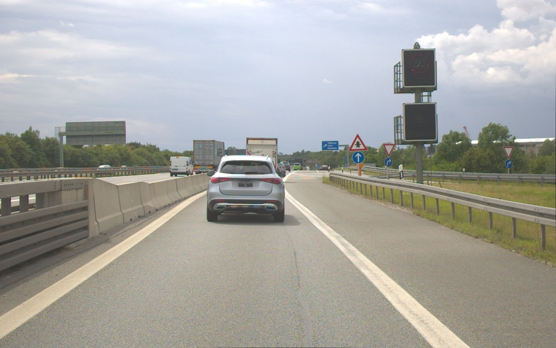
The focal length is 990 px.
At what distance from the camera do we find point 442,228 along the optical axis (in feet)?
72.5

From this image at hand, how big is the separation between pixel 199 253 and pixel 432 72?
27.7m

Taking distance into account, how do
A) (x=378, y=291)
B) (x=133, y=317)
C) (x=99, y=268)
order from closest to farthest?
1. (x=133, y=317)
2. (x=378, y=291)
3. (x=99, y=268)

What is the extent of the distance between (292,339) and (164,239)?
10.0 metres

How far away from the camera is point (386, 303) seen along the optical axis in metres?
10.6

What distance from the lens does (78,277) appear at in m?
12.6

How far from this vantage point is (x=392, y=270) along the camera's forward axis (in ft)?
45.4

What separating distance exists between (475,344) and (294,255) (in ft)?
24.7

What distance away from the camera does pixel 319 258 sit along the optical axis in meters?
15.3

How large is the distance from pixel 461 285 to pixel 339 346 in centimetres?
438

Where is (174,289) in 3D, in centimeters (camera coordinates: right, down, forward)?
(-119, 137, 1152)

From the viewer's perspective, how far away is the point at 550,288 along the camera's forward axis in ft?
39.2

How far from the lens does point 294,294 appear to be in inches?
442

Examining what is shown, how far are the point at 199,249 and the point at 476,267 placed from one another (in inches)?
182

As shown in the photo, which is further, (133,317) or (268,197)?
(268,197)

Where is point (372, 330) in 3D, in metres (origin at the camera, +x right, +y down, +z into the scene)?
(0.86, 1.41, 8.85)

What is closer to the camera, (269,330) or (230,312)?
(269,330)

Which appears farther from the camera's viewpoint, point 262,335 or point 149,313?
point 149,313

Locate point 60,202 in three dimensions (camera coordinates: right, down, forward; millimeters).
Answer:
(-3521, 520, 16187)

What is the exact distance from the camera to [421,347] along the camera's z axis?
319 inches

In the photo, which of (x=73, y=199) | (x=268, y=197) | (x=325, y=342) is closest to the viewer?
(x=325, y=342)

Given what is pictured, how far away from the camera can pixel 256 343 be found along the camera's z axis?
320 inches

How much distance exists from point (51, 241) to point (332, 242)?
5517mm
